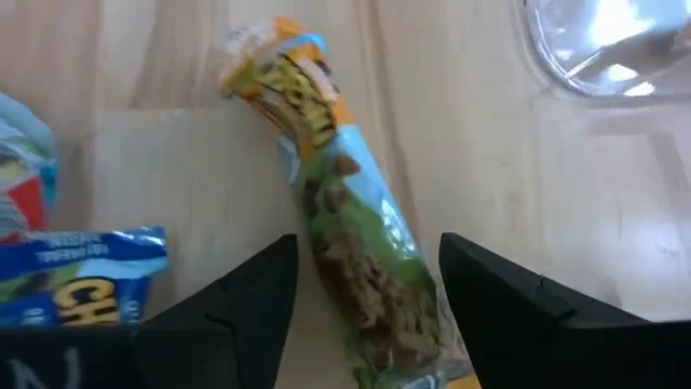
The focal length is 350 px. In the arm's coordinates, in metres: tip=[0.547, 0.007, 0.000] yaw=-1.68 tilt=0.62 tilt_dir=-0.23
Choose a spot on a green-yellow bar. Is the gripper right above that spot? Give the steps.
Green-yellow bar: at (351, 231)
Spot straight below the gripper: (377, 252)
Error right in the picture ≈ -0.010 m
Error up in the picture ≈ 0.004 m
Picture right, in the arm's axes = (cos(yaw), sin(yaw)) = (cos(-1.68), sin(-1.68)) = (-0.109, -0.994)
Picture up, in the arm's axes = (-sin(yaw), cos(yaw)) = (0.994, -0.109)
Move = error right × picture right + error up × picture up = -0.010 × (-0.109, -0.994) + 0.004 × (0.994, -0.109) = (0.005, 0.010) m
New position = tip + move = (0.547, 0.007) + (0.005, 0.010) = (0.552, 0.017) m
Distance to move = √(0.005² + 0.010²) = 0.011 m
Lined up (within 0.02 m)? 0.011 < 0.02, so yes
